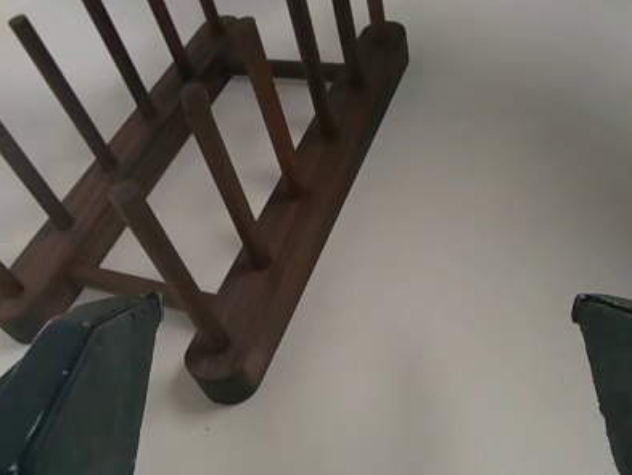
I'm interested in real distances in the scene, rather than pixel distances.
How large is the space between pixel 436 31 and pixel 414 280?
158 mm

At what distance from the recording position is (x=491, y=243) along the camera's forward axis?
0.233 metres

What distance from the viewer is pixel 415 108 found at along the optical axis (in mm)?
293

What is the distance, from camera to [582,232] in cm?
22.7

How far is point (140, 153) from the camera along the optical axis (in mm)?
294

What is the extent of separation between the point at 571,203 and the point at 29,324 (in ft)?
0.695

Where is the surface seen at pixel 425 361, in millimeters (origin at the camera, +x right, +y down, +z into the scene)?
(36, 41, 208)

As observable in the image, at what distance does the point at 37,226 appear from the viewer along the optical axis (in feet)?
0.984

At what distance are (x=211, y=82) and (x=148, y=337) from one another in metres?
0.256

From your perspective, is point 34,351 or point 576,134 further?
point 576,134

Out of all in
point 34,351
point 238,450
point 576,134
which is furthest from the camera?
point 576,134

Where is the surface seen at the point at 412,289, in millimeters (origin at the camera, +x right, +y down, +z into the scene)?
(35, 19, 228)

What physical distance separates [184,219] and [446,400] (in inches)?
5.56

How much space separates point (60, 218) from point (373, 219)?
130mm

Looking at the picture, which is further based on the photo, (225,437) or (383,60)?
(383,60)

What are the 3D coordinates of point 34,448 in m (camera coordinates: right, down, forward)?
(-0.027, 0.021, 0.061)

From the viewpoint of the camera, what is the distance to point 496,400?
19.3 centimetres

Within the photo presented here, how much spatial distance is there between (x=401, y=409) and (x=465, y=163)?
0.112 m

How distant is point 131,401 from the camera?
0.287 feet

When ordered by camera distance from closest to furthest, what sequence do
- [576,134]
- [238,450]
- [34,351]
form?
[34,351] < [238,450] < [576,134]

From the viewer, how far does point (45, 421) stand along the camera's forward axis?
0.063 m

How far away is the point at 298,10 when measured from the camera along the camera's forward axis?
0.232m
